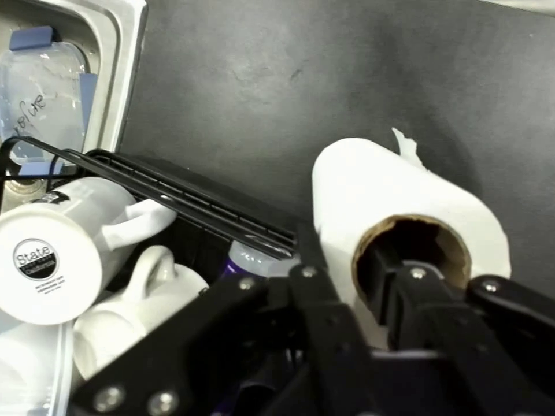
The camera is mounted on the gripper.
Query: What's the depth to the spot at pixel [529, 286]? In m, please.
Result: Estimated at 0.333 m.
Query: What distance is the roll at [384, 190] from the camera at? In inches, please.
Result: I'd estimate 6.2 in.
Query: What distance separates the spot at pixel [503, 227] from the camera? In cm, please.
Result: That's 33.3 cm.
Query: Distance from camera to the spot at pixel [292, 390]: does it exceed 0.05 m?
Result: Yes
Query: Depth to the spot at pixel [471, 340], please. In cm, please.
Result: 9.3 cm, roughly.
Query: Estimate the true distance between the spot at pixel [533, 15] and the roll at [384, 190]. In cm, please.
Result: 23.9 cm or so.
